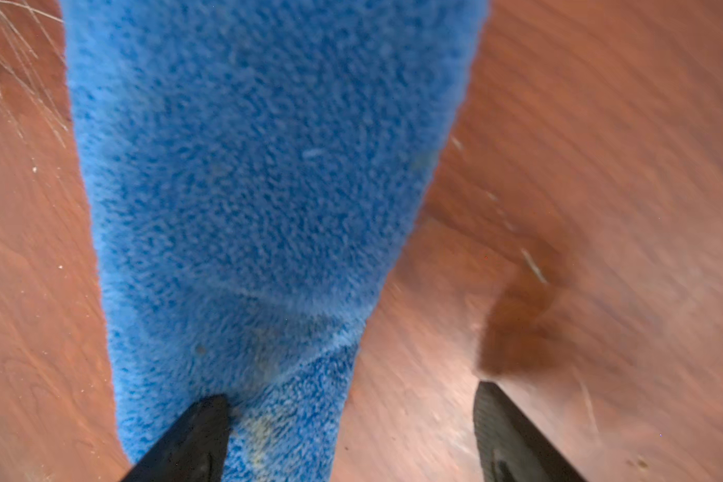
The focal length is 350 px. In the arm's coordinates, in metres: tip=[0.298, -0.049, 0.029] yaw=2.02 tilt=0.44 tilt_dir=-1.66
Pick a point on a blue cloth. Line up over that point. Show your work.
Blue cloth: at (231, 304)
Going straight down, the gripper lands at: (377, 367)
Offset right in the image ≈ -0.038 m
Offset up in the image ≈ 0.023 m
Image right, in the arm's axes = (cos(yaw), sin(yaw)) = (cos(2.02), sin(2.02)) = (-0.434, 0.901)
Image up, in the arm's axes = (-sin(yaw), cos(yaw)) = (-0.901, -0.434)
Move = offset right * image right + offset up * image up = -0.038 * (-0.434, 0.901) + 0.023 * (-0.901, -0.434) = (-0.004, -0.044) m
Goal = tip + move = (0.298, -0.049) + (-0.004, -0.044) = (0.294, -0.093) m
Distance to move = sqrt((-0.004)^2 + (-0.044)^2) = 0.044 m
Lined up to begin with (within 0.02 m)? 0.044 >= 0.02, so no
